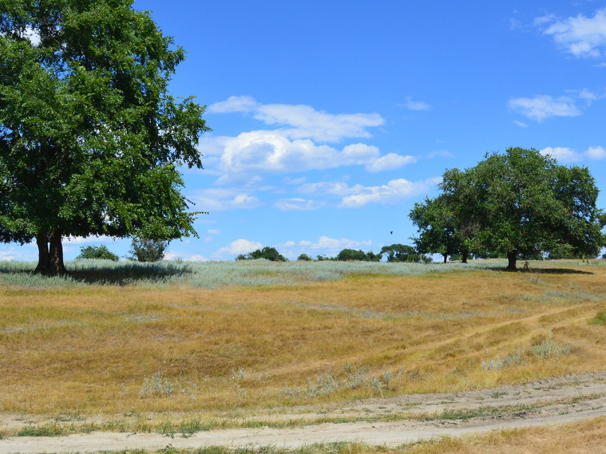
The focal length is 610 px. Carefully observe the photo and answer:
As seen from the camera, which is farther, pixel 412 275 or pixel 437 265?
pixel 437 265

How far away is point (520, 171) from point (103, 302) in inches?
1822

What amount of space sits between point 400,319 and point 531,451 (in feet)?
61.7

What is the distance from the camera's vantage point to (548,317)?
89.8 feet

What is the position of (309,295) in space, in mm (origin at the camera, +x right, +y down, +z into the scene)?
(367, 3886, 34612)

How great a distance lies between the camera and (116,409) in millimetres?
15369

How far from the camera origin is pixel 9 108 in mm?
32739

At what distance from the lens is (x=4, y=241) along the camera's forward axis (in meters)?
37.5

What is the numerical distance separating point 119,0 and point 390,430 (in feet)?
116

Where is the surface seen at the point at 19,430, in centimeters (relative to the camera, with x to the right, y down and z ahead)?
(-574, 411, 1250)

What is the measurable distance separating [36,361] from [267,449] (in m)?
12.3

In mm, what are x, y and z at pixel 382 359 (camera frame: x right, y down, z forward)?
(2741, 4534, 20969)

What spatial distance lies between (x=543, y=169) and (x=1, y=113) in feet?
162

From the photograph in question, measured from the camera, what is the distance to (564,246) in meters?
60.0

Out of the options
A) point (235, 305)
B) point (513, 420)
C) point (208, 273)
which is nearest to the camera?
point (513, 420)

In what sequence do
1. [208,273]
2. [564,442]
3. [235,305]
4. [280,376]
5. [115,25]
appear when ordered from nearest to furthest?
[564,442]
[280,376]
[235,305]
[115,25]
[208,273]

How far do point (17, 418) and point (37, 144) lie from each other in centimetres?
2430

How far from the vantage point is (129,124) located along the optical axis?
120 ft

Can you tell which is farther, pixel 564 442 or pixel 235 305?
pixel 235 305

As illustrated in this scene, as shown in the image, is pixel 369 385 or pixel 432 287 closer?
pixel 369 385

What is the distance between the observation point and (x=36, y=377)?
61.4 feet

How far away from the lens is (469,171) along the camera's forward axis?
205ft

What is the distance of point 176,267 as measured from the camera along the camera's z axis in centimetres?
4783
